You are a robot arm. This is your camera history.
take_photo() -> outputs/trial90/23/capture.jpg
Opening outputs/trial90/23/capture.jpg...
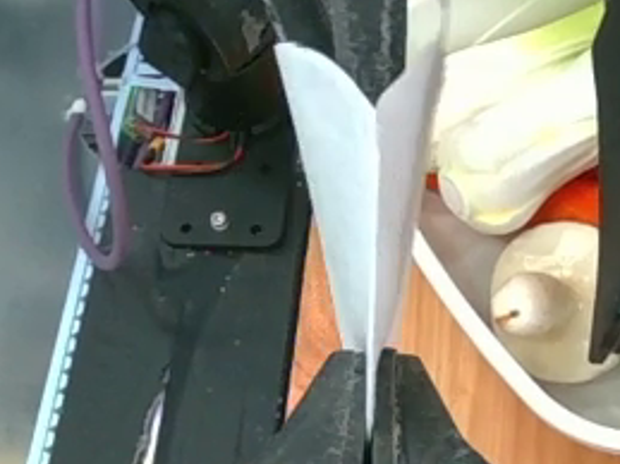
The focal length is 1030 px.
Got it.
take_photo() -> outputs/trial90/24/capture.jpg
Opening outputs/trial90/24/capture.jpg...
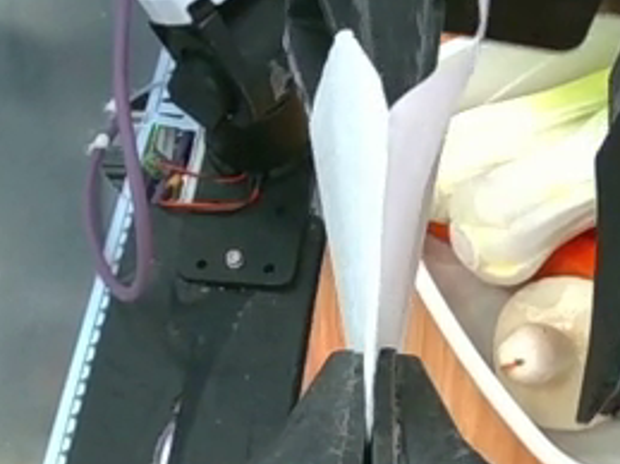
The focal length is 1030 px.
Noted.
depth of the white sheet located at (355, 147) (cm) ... 14.8
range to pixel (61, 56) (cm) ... 71.4
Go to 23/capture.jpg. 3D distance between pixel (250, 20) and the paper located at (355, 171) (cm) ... 39.4
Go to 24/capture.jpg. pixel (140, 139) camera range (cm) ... 66.7
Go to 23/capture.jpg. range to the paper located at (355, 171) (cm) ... 13.4
